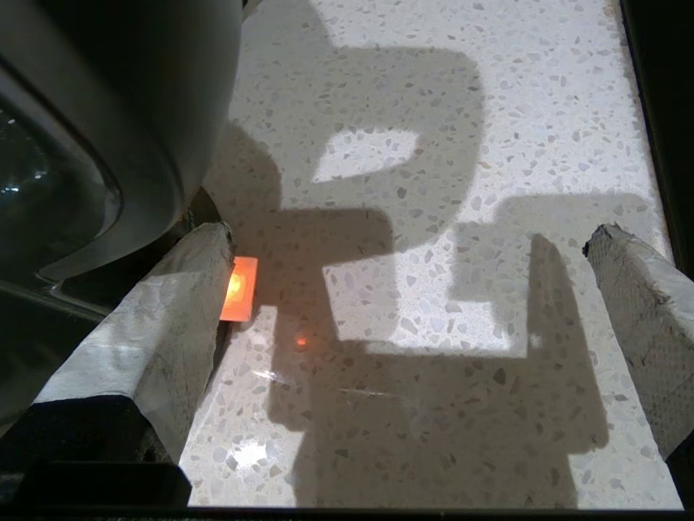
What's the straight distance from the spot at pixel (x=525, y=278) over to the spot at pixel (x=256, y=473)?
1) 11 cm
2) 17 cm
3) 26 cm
1
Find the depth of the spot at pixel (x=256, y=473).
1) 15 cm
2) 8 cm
1
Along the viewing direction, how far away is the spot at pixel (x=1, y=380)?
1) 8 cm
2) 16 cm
2
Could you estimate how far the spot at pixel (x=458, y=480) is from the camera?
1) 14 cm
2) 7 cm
1
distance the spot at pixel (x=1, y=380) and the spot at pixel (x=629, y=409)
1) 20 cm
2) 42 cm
1
